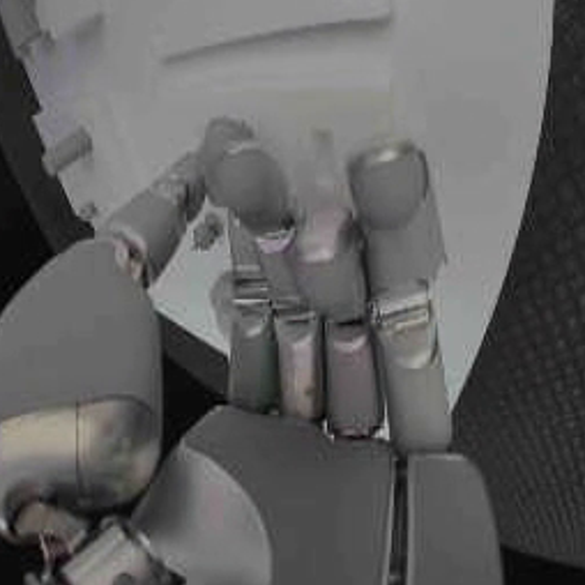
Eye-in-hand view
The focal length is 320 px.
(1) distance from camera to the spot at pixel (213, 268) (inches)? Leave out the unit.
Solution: 8.7
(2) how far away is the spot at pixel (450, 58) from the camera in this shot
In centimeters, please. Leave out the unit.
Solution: 8.5
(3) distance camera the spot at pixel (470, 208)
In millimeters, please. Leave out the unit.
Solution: 113
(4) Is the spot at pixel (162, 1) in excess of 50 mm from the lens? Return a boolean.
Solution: true
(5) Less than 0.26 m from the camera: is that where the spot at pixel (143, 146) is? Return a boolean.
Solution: true
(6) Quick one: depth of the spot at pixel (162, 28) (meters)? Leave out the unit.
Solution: 0.110
